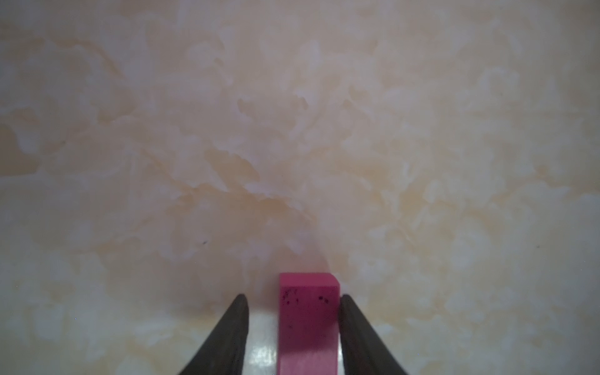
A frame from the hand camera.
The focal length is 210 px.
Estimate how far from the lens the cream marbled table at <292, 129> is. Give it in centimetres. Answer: It's about 10.9 cm away.
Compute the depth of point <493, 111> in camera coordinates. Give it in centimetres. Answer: Roughly 11.8 cm.
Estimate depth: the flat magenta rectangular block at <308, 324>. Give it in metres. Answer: That's 0.091 m.
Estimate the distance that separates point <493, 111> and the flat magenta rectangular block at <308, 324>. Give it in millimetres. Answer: Somewhere around 145 mm.
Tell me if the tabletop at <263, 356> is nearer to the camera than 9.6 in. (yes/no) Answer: yes
